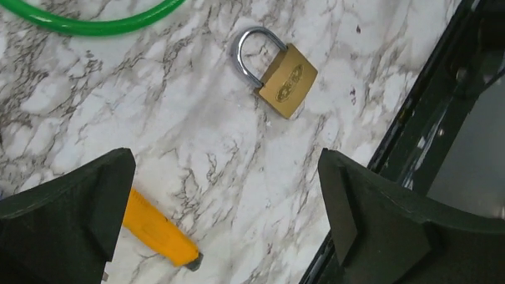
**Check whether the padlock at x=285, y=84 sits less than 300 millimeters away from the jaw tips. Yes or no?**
Yes

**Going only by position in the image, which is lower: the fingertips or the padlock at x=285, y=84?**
The fingertips

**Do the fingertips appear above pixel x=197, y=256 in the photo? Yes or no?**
Yes

